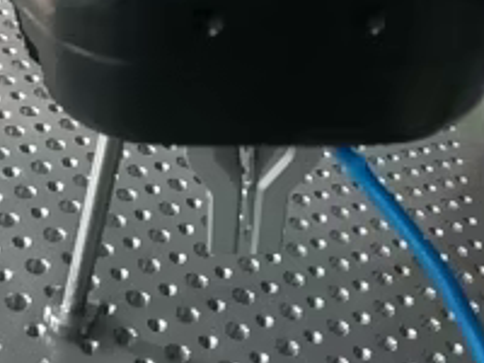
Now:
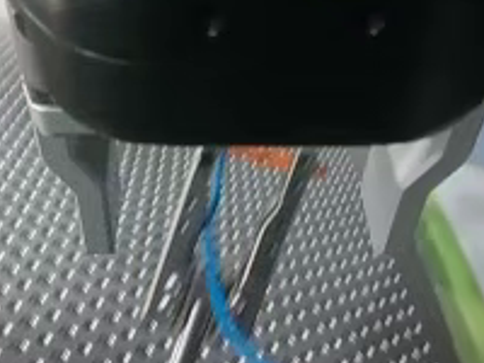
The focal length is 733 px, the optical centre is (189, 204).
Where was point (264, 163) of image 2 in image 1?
out of view
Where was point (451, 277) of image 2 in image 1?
out of view
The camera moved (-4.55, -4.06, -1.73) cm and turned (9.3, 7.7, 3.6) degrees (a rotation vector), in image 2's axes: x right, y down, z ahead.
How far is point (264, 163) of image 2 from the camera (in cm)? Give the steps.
Match in image 1: out of view, so can't triangulate
Depth ≈ 65.4 cm
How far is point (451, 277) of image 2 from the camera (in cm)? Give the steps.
Match in image 1: out of view, so can't triangulate
Depth ≈ 55.1 cm
